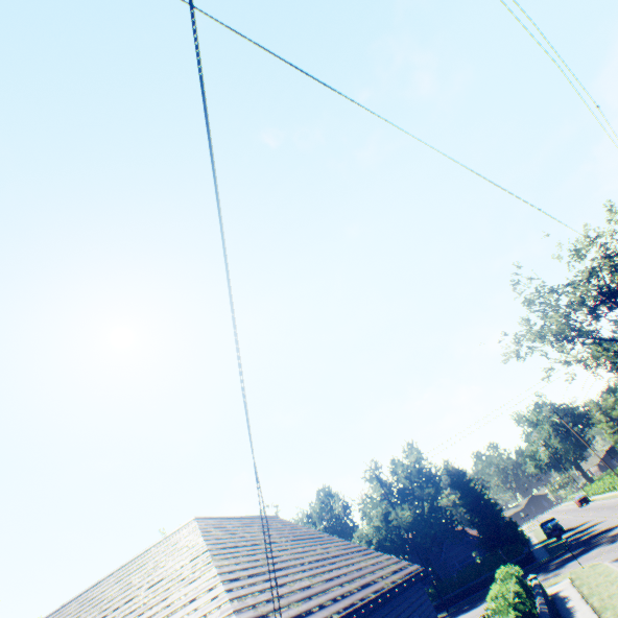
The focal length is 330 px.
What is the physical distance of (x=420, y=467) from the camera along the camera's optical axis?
39942 mm

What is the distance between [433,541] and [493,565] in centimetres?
517

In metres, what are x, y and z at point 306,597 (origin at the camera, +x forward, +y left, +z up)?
(7.03, 0.06, -6.23)

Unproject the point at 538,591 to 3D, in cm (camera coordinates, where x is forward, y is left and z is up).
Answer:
(1475, -1020, -1265)

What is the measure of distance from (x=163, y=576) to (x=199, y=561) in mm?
1644

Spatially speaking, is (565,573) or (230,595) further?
(565,573)

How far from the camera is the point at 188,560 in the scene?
8.86m

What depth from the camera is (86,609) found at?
1067cm

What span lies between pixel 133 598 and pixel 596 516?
159 feet

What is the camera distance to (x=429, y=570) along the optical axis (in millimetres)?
12278

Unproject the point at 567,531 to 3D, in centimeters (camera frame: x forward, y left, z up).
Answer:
(3748, -2909, -2528)

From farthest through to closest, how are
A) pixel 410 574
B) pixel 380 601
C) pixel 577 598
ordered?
1. pixel 577 598
2. pixel 410 574
3. pixel 380 601

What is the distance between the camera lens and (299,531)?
44.7 feet

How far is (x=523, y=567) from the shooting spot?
2919 cm

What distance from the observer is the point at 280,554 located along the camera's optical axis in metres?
9.73

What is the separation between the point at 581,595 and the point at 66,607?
21.0 m

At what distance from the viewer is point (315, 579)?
8.28 meters

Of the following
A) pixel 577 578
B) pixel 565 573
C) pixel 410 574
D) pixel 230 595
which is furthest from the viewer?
pixel 565 573

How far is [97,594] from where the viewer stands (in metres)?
11.2

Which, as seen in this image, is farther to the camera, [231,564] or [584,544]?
[584,544]

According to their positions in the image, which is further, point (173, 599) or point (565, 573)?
point (565, 573)

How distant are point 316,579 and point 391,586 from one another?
256 centimetres

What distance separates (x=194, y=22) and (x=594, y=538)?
37.8m
